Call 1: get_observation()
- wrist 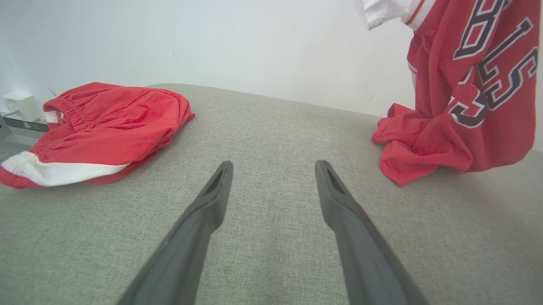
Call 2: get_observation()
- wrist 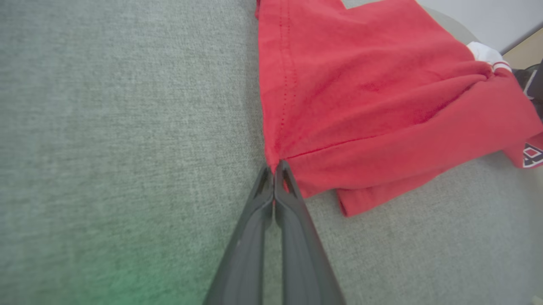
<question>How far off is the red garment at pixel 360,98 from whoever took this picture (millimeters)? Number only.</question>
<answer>129</answer>
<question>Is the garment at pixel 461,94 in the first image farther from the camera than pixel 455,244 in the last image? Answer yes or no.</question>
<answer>yes</answer>
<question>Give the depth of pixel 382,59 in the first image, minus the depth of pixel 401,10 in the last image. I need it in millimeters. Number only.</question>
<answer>374</answer>
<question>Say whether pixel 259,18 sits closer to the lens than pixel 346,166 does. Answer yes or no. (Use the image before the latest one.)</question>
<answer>no</answer>
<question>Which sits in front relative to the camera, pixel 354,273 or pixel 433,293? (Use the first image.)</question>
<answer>pixel 354,273</answer>
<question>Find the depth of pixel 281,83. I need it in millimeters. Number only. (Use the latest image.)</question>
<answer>111</answer>
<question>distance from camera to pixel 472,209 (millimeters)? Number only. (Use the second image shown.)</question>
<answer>162</answer>
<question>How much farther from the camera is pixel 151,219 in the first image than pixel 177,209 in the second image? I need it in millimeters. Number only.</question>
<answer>100</answer>
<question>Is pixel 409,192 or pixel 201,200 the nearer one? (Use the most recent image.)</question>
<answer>pixel 201,200</answer>
